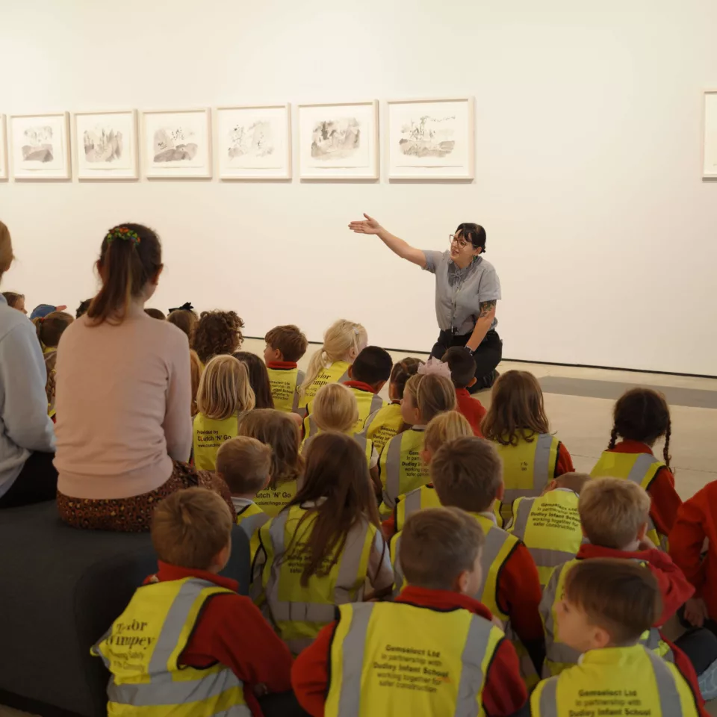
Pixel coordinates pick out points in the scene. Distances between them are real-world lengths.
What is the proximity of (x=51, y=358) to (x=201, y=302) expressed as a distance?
6373 mm

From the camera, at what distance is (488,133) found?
8961 millimetres

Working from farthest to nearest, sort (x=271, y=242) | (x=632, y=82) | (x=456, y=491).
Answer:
(x=271, y=242) > (x=632, y=82) > (x=456, y=491)

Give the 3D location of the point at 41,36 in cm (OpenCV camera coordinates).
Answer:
(-383, -389, 1148)

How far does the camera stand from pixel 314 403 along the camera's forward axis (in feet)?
13.3

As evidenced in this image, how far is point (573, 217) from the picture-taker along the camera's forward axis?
871 centimetres

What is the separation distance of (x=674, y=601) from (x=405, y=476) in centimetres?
135

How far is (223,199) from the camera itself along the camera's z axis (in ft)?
34.7

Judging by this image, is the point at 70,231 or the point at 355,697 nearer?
the point at 355,697

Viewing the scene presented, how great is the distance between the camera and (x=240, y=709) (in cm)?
245

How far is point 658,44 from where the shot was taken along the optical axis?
26.8 ft

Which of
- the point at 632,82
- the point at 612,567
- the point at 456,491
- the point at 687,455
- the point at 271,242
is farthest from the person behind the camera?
the point at 271,242

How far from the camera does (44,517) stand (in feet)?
10.3

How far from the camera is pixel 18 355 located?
3.06 metres

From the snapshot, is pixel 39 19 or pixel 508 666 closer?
pixel 508 666

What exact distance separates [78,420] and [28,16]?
10152 mm

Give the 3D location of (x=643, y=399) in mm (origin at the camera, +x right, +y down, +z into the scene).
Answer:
(1109, 158, 3699)

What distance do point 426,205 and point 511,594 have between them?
707cm

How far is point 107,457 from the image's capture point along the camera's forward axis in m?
2.86

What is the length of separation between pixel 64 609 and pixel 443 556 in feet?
3.89

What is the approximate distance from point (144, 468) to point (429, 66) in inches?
282

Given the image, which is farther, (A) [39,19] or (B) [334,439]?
(A) [39,19]

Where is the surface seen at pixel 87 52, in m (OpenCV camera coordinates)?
(-3.20, -3.62, 11.24)
